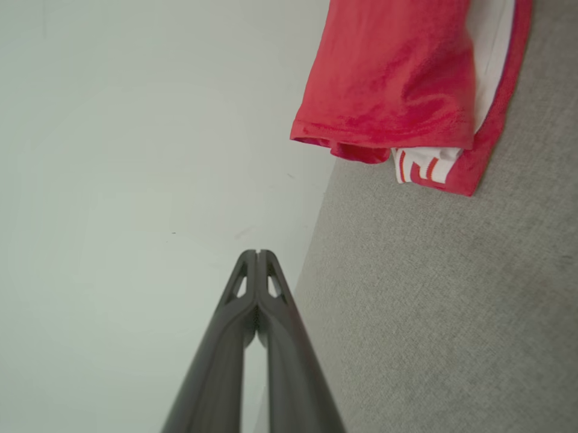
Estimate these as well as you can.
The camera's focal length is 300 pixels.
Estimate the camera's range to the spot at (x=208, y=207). 45.8 cm.
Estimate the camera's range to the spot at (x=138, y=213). 44.0 cm.
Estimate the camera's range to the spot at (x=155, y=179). 43.2 cm.
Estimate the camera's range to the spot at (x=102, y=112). 40.4 cm.
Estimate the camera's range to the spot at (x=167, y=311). 50.3 cm.
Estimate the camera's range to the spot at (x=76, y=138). 40.8 cm.
